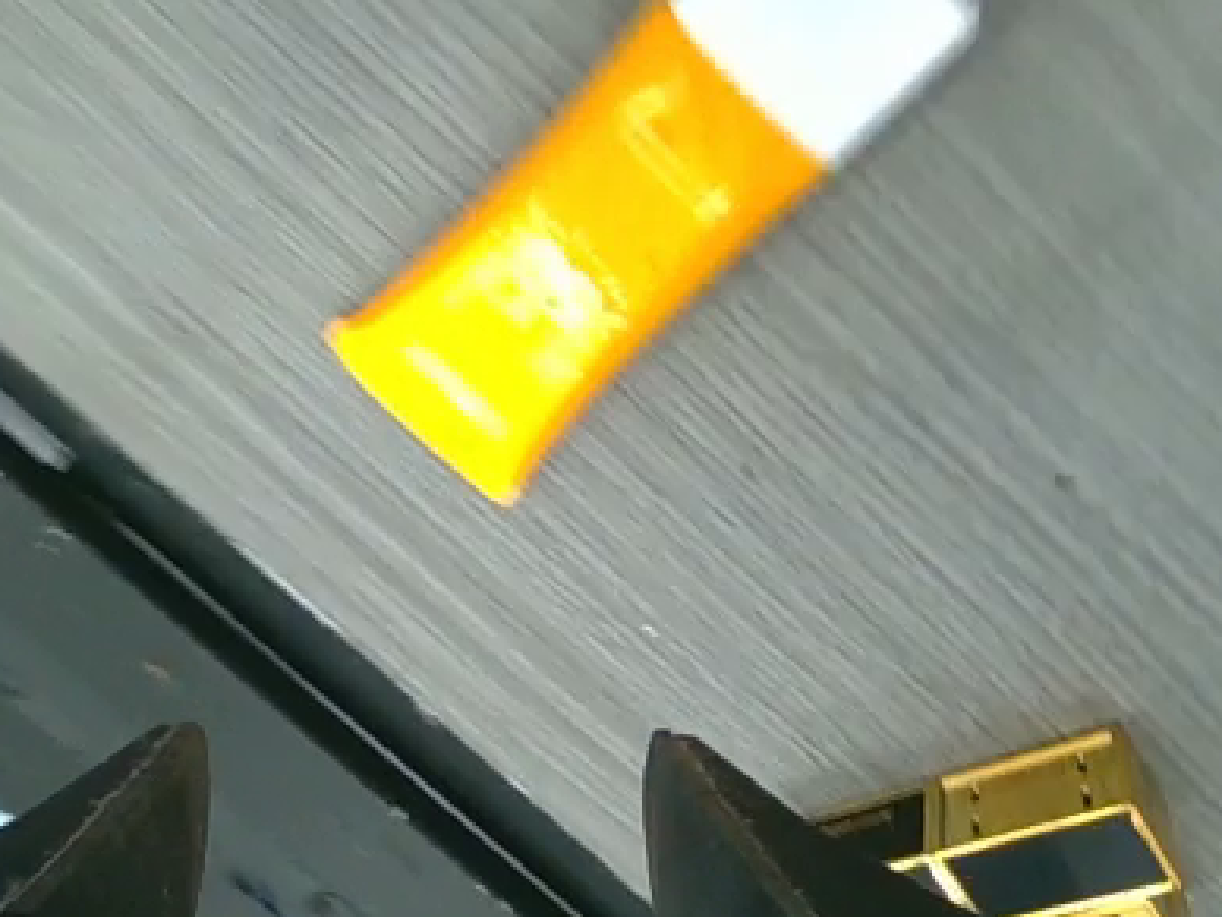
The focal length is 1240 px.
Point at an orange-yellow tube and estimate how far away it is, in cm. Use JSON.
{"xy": [700, 127], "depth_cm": 17.8}
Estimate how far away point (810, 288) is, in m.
0.207
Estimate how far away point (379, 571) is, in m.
0.271
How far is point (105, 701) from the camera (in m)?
0.320
